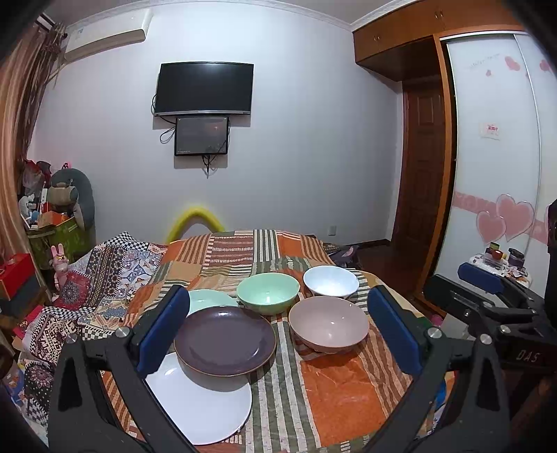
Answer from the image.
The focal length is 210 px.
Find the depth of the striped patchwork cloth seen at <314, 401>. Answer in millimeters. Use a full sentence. The striped patchwork cloth seen at <314, 401> has a depth from the camera of 246 mm.
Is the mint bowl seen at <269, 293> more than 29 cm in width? No.
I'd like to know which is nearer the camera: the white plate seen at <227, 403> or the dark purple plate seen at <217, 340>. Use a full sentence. Checking the white plate seen at <227, 403> against the dark purple plate seen at <217, 340>, the one with less depth is the white plate.
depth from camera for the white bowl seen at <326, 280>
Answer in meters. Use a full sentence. The distance from the camera to the white bowl seen at <326, 280> is 0.550 m.
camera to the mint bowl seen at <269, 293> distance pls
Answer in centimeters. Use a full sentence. The distance between the lens and the mint bowl seen at <269, 293> is 49.7 cm.
